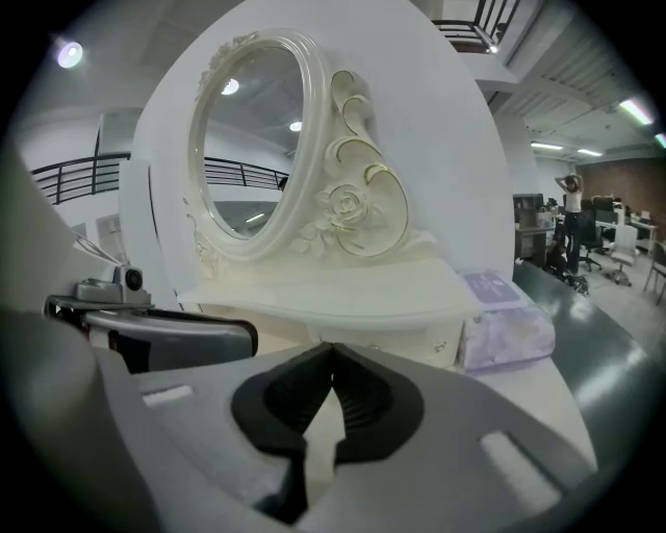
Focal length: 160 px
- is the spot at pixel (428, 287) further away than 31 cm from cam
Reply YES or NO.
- NO
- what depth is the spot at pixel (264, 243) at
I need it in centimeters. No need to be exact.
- 30 cm
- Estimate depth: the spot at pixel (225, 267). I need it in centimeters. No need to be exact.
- 42 cm
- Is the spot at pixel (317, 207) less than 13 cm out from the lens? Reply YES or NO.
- NO
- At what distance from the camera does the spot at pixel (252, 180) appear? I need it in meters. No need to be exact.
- 4.99 m
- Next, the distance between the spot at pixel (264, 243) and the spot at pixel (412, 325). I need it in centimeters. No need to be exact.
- 30 cm
